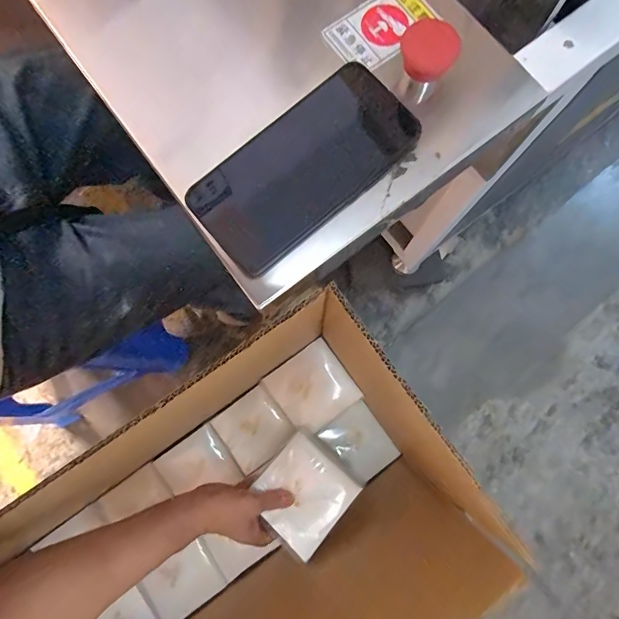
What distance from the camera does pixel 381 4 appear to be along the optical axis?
29.6 cm

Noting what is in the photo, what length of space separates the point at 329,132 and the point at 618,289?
107.3 cm

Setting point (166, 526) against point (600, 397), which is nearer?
point (166, 526)

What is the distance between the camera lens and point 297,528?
51.5 centimetres

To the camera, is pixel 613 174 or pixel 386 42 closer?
pixel 386 42

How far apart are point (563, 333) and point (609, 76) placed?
564mm

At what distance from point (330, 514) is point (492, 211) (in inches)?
32.10

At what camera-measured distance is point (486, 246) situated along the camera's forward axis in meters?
1.02

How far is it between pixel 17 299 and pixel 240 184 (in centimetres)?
33.4

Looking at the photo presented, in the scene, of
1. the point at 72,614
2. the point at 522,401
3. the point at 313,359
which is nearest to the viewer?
the point at 72,614

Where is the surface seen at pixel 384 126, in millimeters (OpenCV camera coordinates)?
(52, -128, 278)

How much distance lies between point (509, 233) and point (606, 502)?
67.2 centimetres

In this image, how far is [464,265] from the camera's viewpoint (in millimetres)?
1013

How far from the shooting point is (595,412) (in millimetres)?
962

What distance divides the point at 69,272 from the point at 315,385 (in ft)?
1.21

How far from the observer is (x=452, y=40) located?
0.27m

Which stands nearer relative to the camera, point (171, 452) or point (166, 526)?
point (166, 526)

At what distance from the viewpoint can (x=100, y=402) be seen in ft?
3.27

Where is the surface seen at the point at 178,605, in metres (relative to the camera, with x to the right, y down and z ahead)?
(-0.217, 0.491, 0.662)

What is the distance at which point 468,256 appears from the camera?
1009 mm

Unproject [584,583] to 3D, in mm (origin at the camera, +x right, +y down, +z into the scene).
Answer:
(605, 603, 878)

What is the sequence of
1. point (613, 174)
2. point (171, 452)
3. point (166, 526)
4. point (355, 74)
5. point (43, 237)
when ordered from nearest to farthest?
point (355, 74) → point (166, 526) → point (43, 237) → point (171, 452) → point (613, 174)

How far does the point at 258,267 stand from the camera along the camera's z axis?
27.8cm
